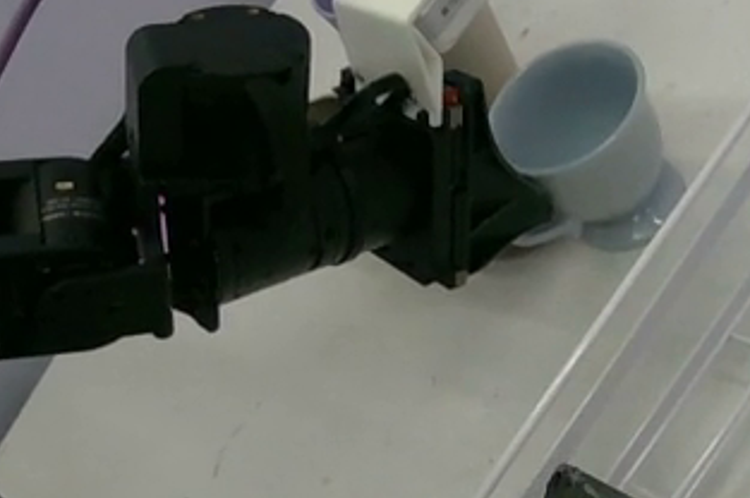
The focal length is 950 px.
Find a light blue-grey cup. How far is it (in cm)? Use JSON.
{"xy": [576, 125], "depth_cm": 52.2}
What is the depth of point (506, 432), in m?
0.531
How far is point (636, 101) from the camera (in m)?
0.456
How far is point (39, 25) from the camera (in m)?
0.810
